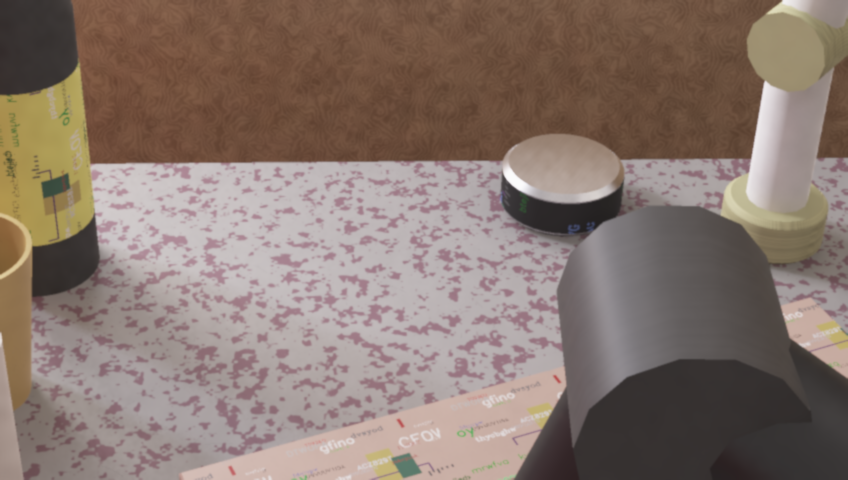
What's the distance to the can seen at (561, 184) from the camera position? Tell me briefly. Approximately 44.3 in.
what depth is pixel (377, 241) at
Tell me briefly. The depth is 44.3 in.
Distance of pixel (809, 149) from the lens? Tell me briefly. It's about 42.5 in away.
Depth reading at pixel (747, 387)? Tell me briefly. Around 15.0 in.
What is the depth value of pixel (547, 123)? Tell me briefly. Maybe 54.8 in.
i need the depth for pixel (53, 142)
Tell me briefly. Looks like 39.6 in.
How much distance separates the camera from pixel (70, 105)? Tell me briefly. Its depth is about 39.6 in.
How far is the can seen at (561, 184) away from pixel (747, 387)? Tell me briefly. It's about 29.5 in.
